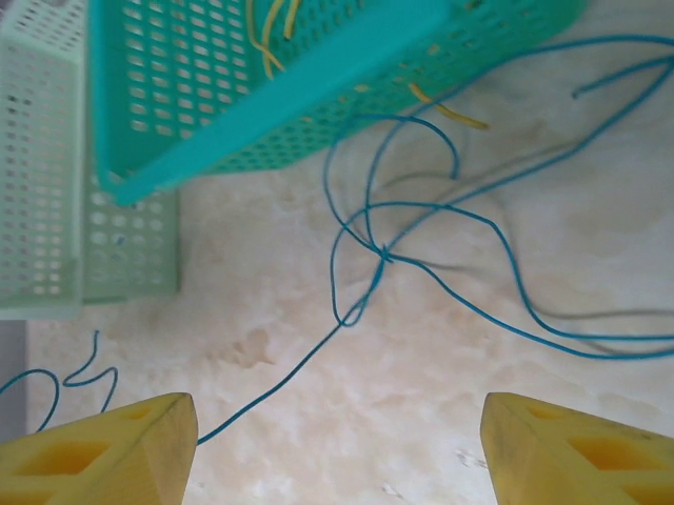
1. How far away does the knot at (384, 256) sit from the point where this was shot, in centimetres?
22.9 centimetres
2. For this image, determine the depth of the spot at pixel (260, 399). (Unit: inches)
11.3 inches
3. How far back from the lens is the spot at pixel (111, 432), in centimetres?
7.2 centimetres
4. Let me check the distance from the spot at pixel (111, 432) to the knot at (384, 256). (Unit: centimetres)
17.3 centimetres
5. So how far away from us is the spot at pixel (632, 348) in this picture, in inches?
6.2 inches
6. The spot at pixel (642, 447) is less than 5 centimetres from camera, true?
no
